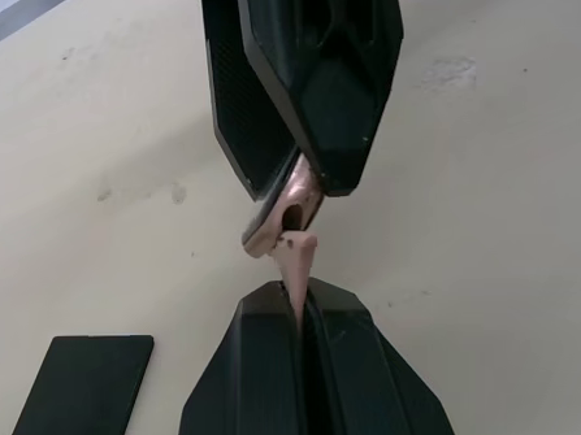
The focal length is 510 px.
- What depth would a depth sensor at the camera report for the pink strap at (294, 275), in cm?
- Roughly 8.4 cm
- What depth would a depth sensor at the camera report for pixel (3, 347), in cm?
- Roughly 23.0 cm
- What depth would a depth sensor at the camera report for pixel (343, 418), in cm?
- Roughly 6.2 cm
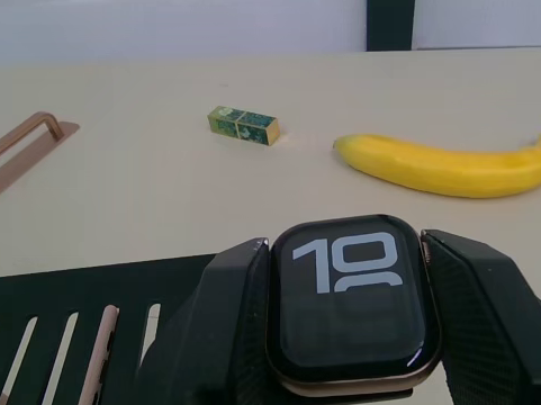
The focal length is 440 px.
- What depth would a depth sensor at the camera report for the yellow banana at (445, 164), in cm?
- Roughly 33.1 cm
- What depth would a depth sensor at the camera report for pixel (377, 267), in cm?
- Roughly 9.1 cm
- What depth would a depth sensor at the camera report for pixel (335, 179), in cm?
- Roughly 38.2 cm
